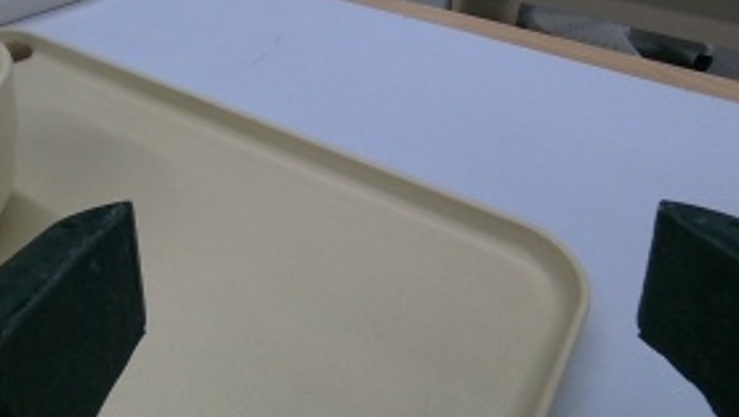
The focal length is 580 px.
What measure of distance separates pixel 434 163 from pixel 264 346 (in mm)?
135

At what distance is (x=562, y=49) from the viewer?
458mm

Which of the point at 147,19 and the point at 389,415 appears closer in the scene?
the point at 389,415

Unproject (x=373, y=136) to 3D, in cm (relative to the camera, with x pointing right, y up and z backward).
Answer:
(0.2, 3.8, -30.2)

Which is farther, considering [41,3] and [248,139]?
[41,3]

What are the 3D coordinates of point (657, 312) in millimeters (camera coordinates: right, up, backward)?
(46, -17, -95)

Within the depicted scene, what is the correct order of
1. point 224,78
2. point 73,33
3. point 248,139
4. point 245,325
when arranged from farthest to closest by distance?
1. point 73,33
2. point 224,78
3. point 248,139
4. point 245,325

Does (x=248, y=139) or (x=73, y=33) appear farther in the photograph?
(x=73, y=33)

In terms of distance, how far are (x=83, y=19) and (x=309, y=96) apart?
0.199m

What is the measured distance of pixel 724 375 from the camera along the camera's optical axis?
0.083 meters

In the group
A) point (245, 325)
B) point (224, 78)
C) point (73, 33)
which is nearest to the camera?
point (245, 325)

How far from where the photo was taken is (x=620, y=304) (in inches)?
8.63

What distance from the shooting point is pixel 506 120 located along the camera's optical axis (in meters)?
0.325

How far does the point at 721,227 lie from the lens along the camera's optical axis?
85 mm

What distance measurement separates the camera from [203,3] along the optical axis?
0.444 metres

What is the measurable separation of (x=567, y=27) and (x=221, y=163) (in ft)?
5.926

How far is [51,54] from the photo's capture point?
33.9cm

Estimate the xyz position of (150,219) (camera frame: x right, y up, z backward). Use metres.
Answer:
(-0.090, -0.004, -0.234)

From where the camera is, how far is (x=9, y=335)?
60 millimetres

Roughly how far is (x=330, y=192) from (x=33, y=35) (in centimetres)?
23.3

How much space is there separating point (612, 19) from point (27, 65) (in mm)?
1319

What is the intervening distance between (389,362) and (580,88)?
0.249 meters

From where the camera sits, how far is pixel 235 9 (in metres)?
0.438
